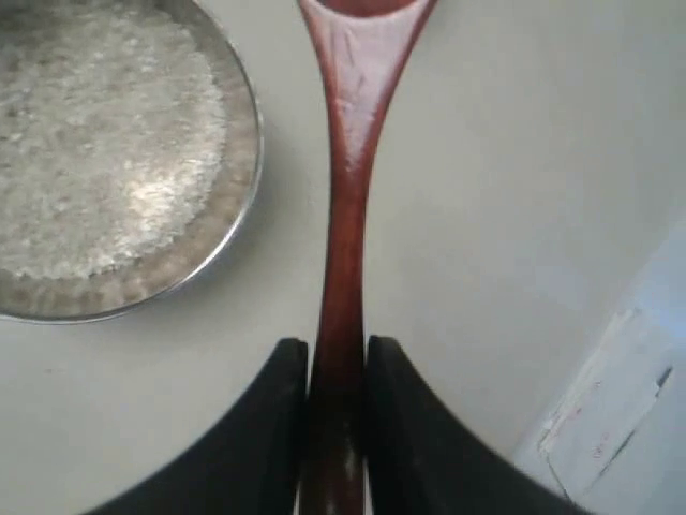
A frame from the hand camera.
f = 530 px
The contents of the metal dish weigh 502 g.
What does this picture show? A dark gripper holds a reddish-brown spoon by its handle above a pale surface, next to a round metal dish with whitish, grainy contents.
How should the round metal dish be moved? Keep it level and move it slowly so its loose contents don't spill.
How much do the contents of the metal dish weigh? They weigh 502 g.
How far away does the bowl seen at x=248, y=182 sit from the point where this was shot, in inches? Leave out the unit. 9.2
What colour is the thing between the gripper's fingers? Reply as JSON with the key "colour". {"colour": "reddish-brown"}
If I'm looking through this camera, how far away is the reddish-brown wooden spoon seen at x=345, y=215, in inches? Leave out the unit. 4.0
